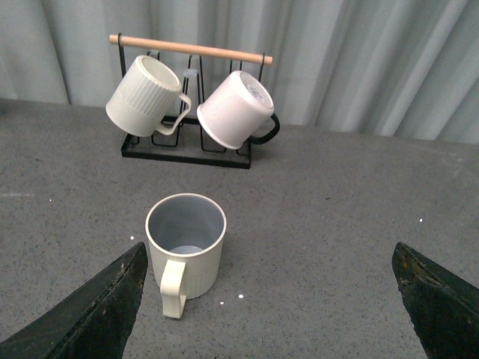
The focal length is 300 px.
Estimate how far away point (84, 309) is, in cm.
6.8
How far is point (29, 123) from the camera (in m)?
0.55
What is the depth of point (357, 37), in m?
0.59
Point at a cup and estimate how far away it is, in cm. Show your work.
Location: (185, 226)
Endpoints: (180, 193), (199, 295)
Size in pixels = √((199 − 180)² + (295 − 193)²) = 104 px
Actual size ≈ 11.7 cm
Distance = focal length × actual size / size in pixels = 300 × 11.7 / 104 = 33.8 cm
